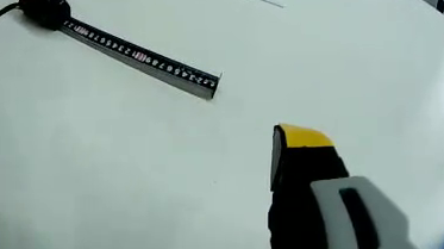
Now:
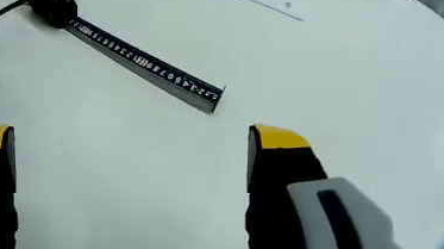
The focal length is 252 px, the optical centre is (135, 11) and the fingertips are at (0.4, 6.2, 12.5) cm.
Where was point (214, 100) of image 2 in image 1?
[213, 87]
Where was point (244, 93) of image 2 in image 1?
[237, 79]
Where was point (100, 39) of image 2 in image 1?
[97, 38]
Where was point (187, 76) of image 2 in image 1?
[185, 67]
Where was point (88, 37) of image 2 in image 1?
[84, 37]
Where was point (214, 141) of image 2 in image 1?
[211, 127]
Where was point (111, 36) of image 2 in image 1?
[107, 34]
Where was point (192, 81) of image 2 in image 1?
[190, 71]
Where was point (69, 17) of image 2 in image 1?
[63, 18]
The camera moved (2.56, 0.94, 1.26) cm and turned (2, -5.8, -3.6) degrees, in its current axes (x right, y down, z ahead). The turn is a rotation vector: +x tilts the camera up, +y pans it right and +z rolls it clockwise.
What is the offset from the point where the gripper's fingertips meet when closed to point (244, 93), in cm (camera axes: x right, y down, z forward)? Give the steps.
In image 1: (237, 79)
Lens distortion: too large to triangulate
Depth ≈ 26.8 cm
Right of the camera ≈ 13.0 cm
Down from the camera ≈ 9.7 cm
Offset = (right, down, depth) - fingertips = (13.0, 9.7, 26.8) - (0.4, 6.2, 12.5) = (12.6, 3.5, 14.3) cm
Between the fingers? no
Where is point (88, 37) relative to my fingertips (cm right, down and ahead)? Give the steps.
In image 1: (84, 37)
Lens distortion: small
With the camera's turn undone = (84, 37) rotated by (-2, 5.8, 3.6) degrees = (108, 43)
Disparity in x = 108 - 88 = 20 px
Pixels from centre = 108 - 135 = -27 px
Depth = (focal length × move right - pixels from centre × move ahead) / disparity = (252 × 2.56 - (-27) × 1.26) / 20 = (645.12 - (-34.02)) / 20 = 679.14 / 20 = 34.0 cm
Right of the camera = (x - centre x) × depth / focal length = (88 - 135) × 34.0 / 252 = -6.3 cm
Down from the camera = (y - centre y) × depth / focal length = (37 - 11) × 34.0 / 252 = 3.5 cm
Offset = (right, down, depth) - fingertips = (-6.3, 3.5, 34.0) - (0.4, 6.2, 12.5) = (-6.7, -2.7, 21.5) cm
Between the fingers? no
